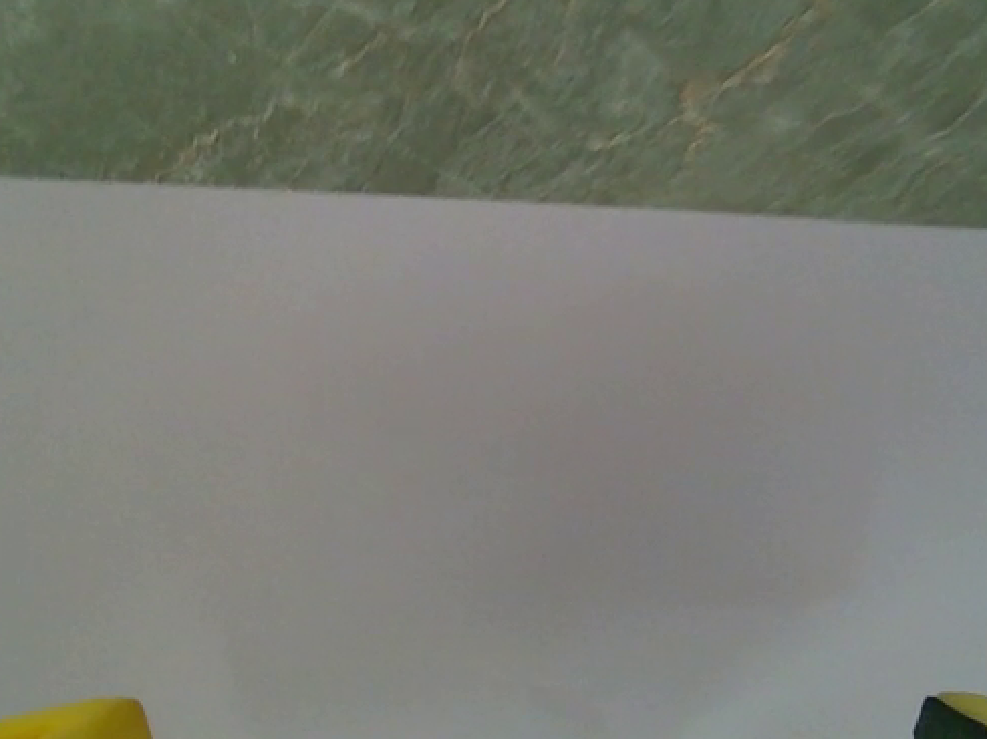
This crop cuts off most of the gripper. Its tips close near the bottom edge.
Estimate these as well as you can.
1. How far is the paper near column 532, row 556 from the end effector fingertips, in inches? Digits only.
2
